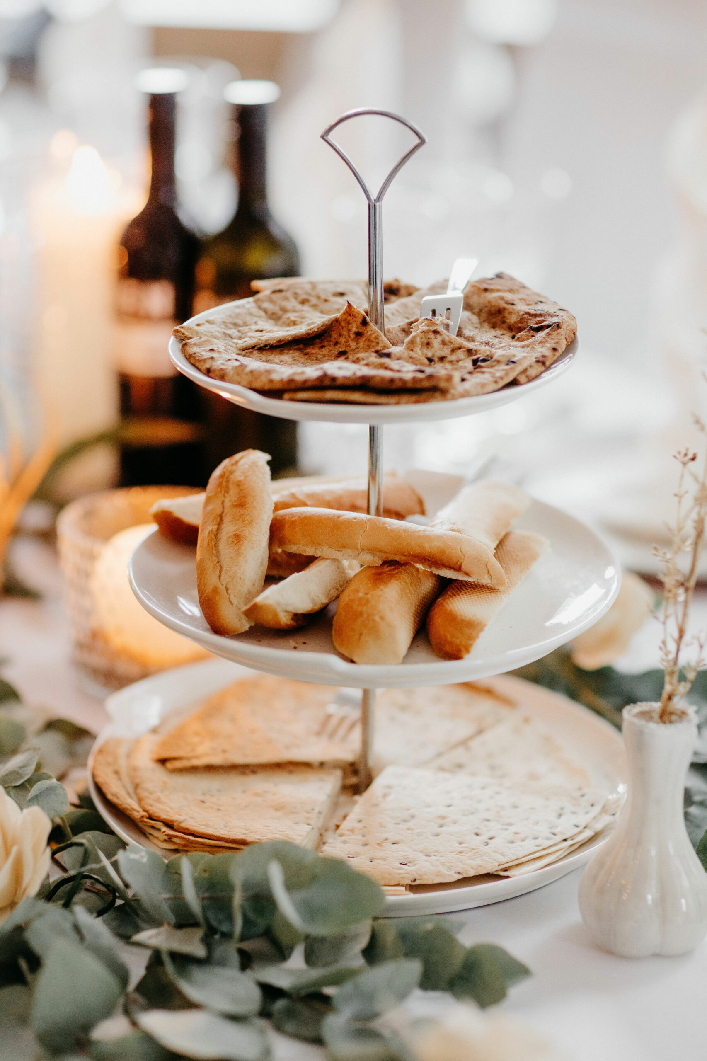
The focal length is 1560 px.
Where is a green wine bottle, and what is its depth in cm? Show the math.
Location: (239, 268)
Edge pixels: (245, 447), (248, 81)
Span in pixels = √((248 − 245)² + (447 − 81)²) = 366 px
Real span ≈ 26.8 cm
Depth = focal length × real span / span in pixels = 1560 × 26.8 / 366 = 114.2 cm
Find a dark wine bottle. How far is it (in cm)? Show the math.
Location: (157, 315)
Edge pixels: (157, 480), (161, 67)
Span in pixels = √((161 − 157)² + (480 − 67)²) = 413 px
Real span ≈ 30.7 cm
Depth = focal length × real span / span in pixels = 1560 × 30.7 / 413 = 116.0 cm
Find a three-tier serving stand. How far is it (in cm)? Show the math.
Location: (320, 650)
Edge pixels: (359, 784), (403, 122)
Span in pixels = √((403 − 359)² + (784 − 122)²) = 663 px
Real span ≈ 30.3 cm
Depth = focal length × real span / span in pixels = 1560 × 30.3 / 663 = 71.3 cm
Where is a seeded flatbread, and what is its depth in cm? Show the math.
Location: (366, 357)
Edge pixels: (182, 344), (573, 334)
Span in pixels = √((573 − 182)² + (344 − 334)²) = 391 px
Real span ≈ 17.8 cm
Depth = focal length × real span / span in pixels = 1560 × 17.8 / 391 = 71.0 cm
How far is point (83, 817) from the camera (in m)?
0.80
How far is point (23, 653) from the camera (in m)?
1.04
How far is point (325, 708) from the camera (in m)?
0.90
